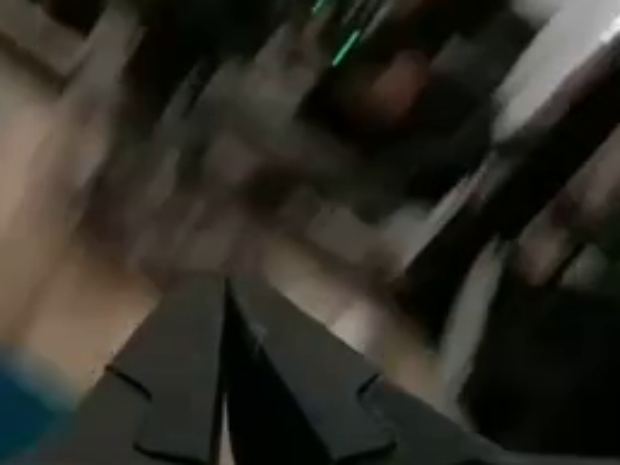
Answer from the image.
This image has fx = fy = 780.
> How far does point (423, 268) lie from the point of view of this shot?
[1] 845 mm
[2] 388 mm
[1]
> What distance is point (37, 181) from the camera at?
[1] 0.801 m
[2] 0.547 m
[2]
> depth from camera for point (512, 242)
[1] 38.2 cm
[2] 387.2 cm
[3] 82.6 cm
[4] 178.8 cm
[3]
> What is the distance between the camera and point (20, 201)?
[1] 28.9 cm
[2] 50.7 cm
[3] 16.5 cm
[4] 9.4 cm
[2]
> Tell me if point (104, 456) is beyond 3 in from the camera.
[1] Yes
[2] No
[2]
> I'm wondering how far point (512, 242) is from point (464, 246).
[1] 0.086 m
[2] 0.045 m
[2]
